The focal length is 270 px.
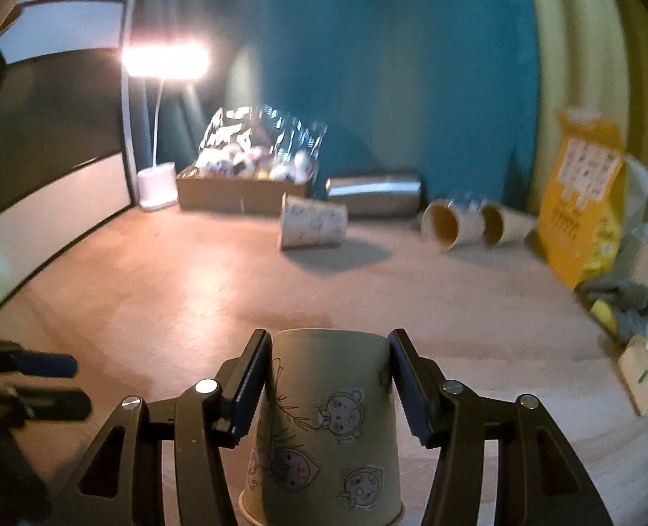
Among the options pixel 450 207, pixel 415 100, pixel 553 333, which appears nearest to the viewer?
pixel 553 333

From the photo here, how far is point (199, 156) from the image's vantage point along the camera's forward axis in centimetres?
41.2

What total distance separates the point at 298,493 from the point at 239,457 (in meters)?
0.095

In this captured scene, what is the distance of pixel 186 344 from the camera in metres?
0.210

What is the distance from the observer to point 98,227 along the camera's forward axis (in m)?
0.403

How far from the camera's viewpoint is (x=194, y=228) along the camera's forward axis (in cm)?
39.8

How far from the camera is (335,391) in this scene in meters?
0.085

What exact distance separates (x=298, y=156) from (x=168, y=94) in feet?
1.052

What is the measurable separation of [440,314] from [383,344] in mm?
179

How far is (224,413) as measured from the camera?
6.9 centimetres

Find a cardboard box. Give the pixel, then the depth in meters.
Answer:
(241, 194), 0.426 meters

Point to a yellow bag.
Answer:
[584, 205]

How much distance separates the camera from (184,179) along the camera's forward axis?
0.422 metres

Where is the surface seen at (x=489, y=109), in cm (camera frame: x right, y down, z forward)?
(30.0, -28.2, 36.8)

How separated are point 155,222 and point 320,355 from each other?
0.452 m

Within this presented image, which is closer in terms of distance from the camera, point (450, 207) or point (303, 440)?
point (303, 440)

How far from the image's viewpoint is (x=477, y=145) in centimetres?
41.2

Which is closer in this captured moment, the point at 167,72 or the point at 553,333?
the point at 553,333

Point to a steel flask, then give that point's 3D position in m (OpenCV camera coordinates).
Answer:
[375, 192], at (0.079, -0.111, 0.408)

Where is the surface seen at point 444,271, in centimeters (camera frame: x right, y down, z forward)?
(15.3, 1.1, 32.1)

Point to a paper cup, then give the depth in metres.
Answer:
[329,442], 0.075 metres
